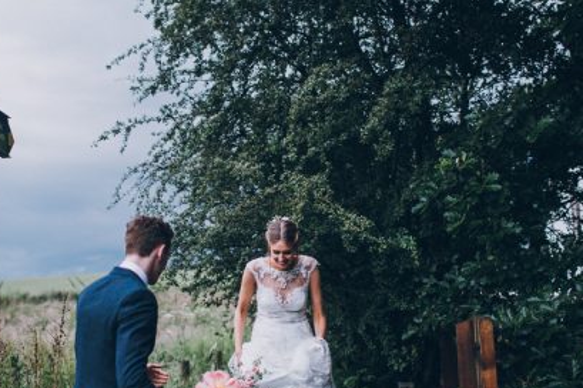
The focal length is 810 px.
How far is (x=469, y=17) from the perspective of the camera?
30.7 ft

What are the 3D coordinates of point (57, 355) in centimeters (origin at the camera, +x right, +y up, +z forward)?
(-245, -170, 832)

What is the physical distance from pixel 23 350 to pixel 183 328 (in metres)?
5.77

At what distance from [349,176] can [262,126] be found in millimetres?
1178

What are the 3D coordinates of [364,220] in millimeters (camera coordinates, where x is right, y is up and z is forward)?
(737, -269, 8276)

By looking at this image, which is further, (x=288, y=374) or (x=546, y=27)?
(x=546, y=27)

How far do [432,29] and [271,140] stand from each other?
85.8 inches

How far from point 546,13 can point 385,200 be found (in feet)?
8.46

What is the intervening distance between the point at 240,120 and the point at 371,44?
1.82m

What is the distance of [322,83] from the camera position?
29.4 feet

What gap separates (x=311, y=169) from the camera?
937cm

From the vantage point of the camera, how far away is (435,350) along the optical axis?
32.5 feet

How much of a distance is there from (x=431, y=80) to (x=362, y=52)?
1263 millimetres

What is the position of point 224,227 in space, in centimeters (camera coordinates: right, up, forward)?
(-74, -37, 886)

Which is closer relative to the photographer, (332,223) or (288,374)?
(288,374)

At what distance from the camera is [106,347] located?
3626 mm

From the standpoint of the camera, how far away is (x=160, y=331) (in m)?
15.1

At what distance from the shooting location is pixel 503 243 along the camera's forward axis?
7.72 m

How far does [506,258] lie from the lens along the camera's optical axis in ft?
25.0

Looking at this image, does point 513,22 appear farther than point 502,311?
Yes

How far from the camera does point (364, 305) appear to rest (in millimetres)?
9344
